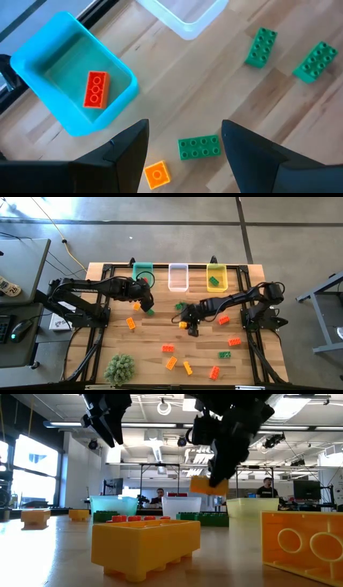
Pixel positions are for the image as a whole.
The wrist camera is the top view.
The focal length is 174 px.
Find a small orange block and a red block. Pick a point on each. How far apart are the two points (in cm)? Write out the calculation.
Small orange block: pixel (156, 175), depth ~ 26.6 cm
Red block: pixel (96, 89), depth ~ 30.5 cm
Difference across the image ~ 17.2 cm
Depth difference = 30.5 - 26.6 = 3.9 cm
Distance = sqrt(difference across the image**2 + depth difference**2) = sqrt(17.2**2 + 3.9**2) = 17.6 cm
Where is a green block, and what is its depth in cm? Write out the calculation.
Location: (199, 147)
Edges: (178, 150), (220, 144)
Span in the image = sqrt((220 - 178)**2 + (150 - 144)**2) = 42 px
Real span ~ 6.4 cm
Depth = focal length * real span / span in the image = 174 * 6.4 / 42 = 26.5 cm
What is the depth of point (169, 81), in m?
0.314
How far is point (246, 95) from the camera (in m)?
0.296
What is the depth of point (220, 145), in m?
0.284
